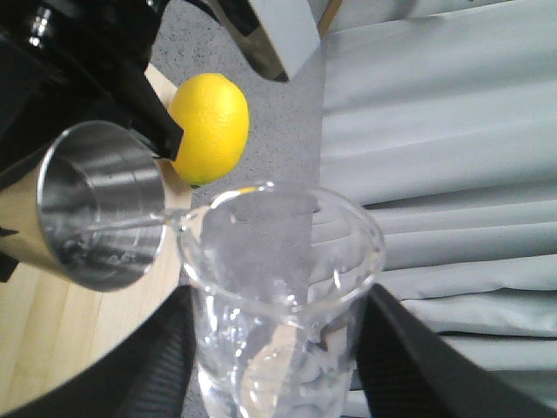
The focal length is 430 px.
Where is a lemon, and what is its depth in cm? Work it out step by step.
Pixel: (207, 106)
Opposite edges: (207, 73), (212, 180)
Span in the image = sqrt((212 - 207)^2 + (180 - 73)^2) = 107 px
Actual span ≈ 8.0 cm
Depth = focal length * actual span / span in the image = 430 * 8.0 / 107 = 32.1 cm
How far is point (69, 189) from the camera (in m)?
0.128
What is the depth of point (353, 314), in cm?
9.7
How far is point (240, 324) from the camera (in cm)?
9.2
